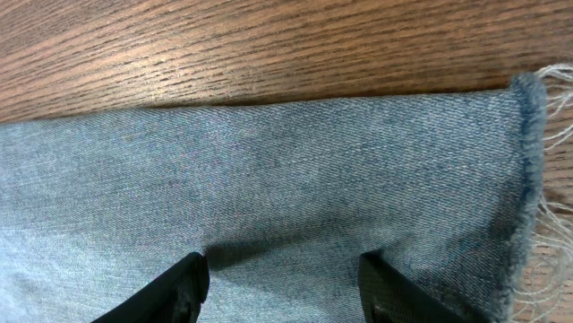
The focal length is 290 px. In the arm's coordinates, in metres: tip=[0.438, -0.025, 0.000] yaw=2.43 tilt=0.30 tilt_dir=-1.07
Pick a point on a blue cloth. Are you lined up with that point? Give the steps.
Blue cloth: pixel (281, 187)
Going straight down, the gripper lands at: (286, 259)
Error right in the picture ≈ -0.003 m
Error up in the picture ≈ 0.025 m
Picture right, in the arm's axes = (cos(yaw), sin(yaw)) = (cos(2.43), sin(2.43)) = (-0.757, 0.653)
Picture up, in the arm's axes = (-sin(yaw), cos(yaw)) = (-0.653, -0.757)
Move = error right × picture right + error up × picture up = -0.003 × (-0.757, 0.653) + 0.025 × (-0.653, -0.757) = (-0.014, -0.021) m
Goal = tip + move = (0.438, -0.025) + (-0.014, -0.021) = (0.424, -0.046) m
Length of the move = √((-0.014)² + (-0.021)²) = 0.025 m
Lined up (within 0.02 m)? 0.025 ≥ 0.02, so no
